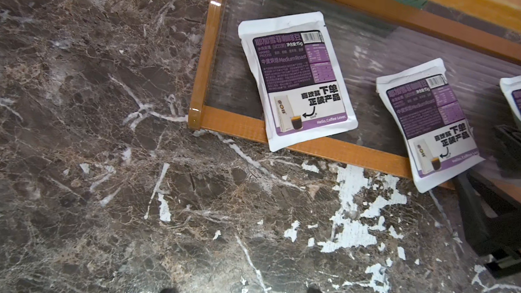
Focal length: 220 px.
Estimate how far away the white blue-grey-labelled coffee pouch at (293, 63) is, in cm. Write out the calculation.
Physical span ≈ 12.1 cm
Opposite edges: (280, 17), (314, 138)
Span in the image = √((314 - 280)² + (138 - 17)²) = 126 px
Depth = focal length · physical span / span in the image = 220 · 12.1 / 126 = 21.1 cm
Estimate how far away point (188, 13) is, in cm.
24.2
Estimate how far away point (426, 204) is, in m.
0.265
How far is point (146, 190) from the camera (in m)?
0.221
